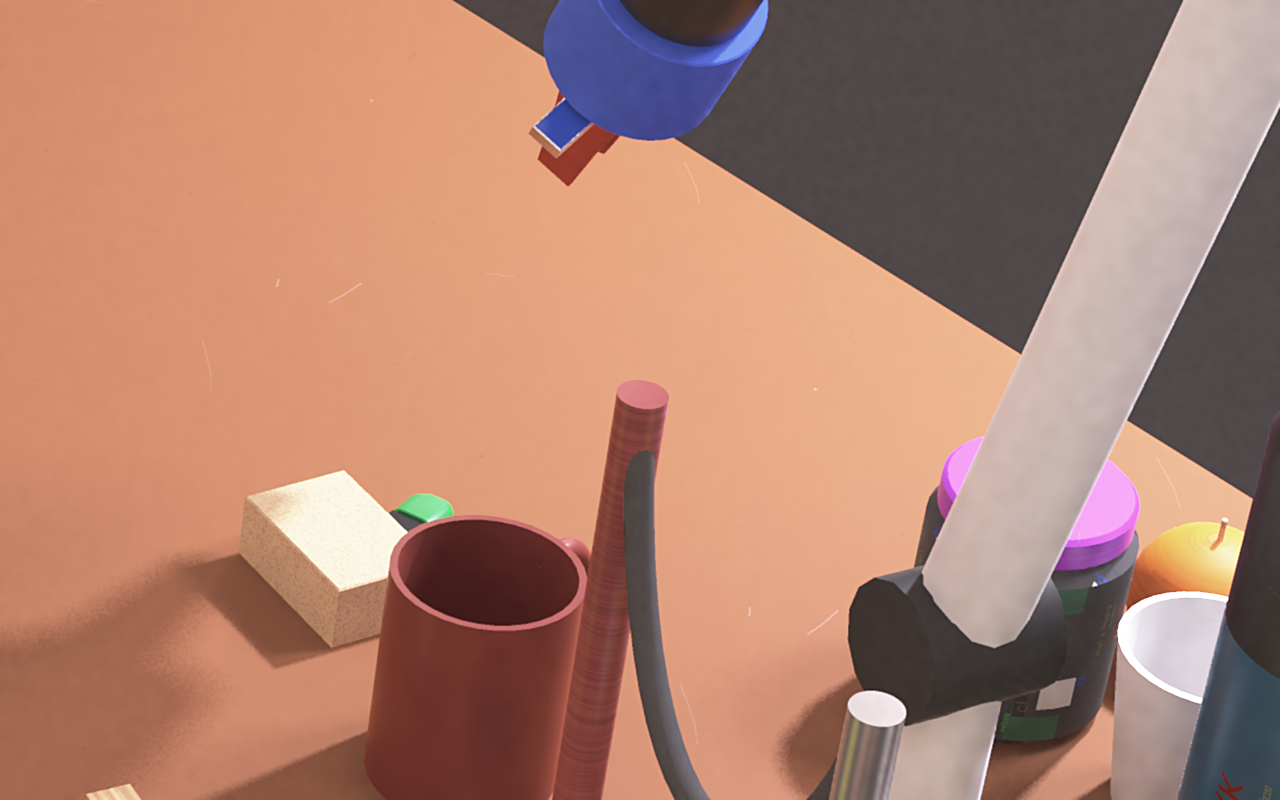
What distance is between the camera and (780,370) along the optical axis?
2.03m

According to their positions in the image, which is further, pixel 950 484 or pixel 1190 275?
pixel 950 484

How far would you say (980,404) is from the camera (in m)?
2.03

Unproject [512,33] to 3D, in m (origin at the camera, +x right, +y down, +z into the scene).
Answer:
(-0.116, -0.333, 4.108)

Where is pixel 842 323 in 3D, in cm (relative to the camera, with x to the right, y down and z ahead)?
(9.3, -3.5, 207.4)

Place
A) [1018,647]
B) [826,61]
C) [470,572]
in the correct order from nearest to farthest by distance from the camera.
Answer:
[1018,647] → [470,572] → [826,61]

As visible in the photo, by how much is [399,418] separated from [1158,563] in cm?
33.9

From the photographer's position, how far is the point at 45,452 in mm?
1897

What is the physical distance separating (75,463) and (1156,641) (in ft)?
1.50

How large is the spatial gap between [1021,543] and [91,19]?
782 millimetres

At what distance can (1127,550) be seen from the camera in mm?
1793

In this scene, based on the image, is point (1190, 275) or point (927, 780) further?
point (927, 780)

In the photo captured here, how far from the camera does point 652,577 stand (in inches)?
60.98

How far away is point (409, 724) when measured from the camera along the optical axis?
5.599 feet

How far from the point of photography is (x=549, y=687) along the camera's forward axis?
67.03 inches

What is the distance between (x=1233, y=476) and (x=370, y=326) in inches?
68.29

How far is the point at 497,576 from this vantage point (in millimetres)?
1747
